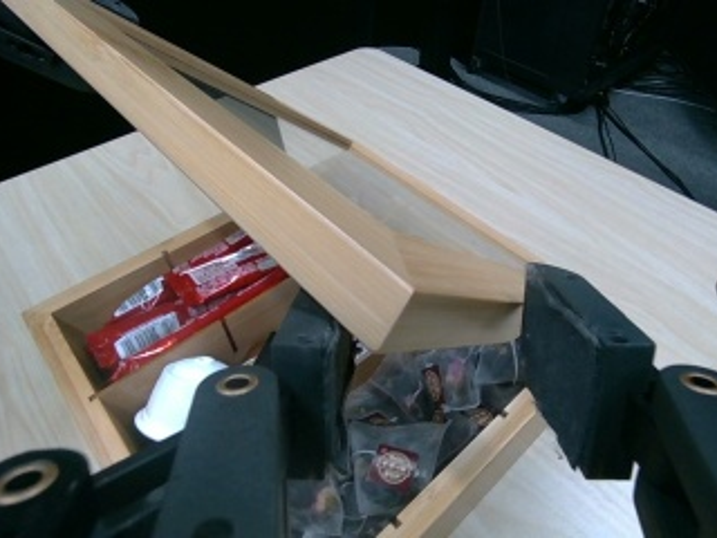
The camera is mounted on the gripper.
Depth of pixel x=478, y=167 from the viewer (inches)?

approximately 19.0 inches

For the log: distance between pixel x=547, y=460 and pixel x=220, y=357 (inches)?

approximately 7.9 inches

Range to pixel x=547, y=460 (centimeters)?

approximately 28.2 centimeters

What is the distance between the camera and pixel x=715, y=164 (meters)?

approximately 1.490 meters

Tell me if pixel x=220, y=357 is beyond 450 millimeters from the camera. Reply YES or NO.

NO

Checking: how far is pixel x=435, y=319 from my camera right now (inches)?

approximately 3.1 inches

